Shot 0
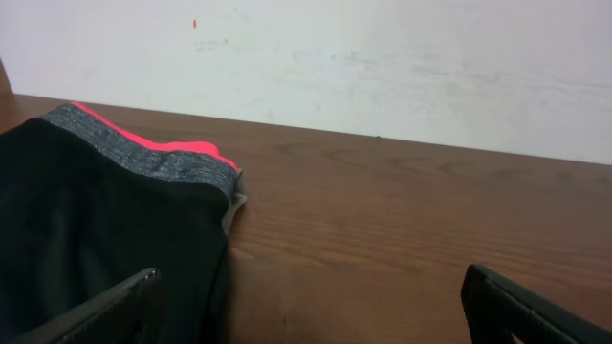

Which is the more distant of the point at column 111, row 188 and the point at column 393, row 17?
the point at column 393, row 17
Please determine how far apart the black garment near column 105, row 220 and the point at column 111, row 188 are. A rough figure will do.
approx. 3 cm
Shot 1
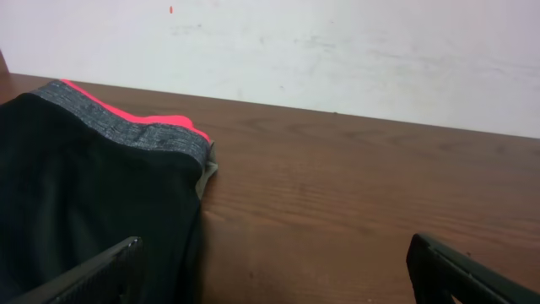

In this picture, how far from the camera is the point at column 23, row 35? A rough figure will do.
approx. 54 cm
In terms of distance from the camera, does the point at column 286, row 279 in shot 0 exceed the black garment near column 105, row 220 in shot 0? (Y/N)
Y
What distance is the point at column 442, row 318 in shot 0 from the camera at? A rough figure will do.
approx. 29 cm
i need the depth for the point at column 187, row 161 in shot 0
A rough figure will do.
approx. 28 cm
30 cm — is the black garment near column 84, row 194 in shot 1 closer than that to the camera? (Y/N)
Y
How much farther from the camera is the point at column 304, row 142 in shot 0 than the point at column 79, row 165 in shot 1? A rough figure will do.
34 cm
